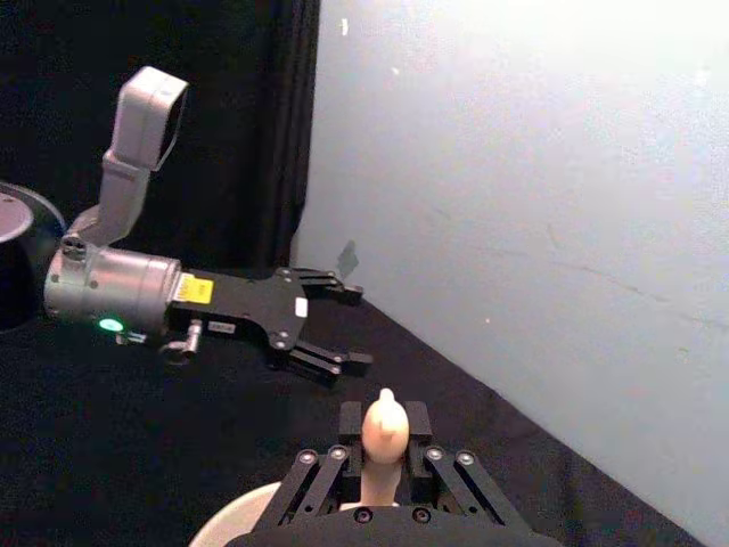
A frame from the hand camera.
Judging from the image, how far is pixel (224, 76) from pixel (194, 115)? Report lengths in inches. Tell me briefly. My estimate is 3.7 inches.
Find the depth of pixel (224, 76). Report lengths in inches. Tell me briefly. Close to 33.1 inches.
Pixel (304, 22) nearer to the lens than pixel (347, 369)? No
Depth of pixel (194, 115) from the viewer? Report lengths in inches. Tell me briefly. Approximately 32.8 inches.
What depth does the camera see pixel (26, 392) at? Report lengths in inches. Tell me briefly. Close to 16.0 inches.
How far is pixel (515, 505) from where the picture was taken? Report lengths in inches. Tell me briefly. 14.6 inches from the camera.
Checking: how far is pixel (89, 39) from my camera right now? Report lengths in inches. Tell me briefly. Estimated at 28.3 inches.
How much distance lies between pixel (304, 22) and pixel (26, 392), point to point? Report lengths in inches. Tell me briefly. Straight line: 30.4 inches.
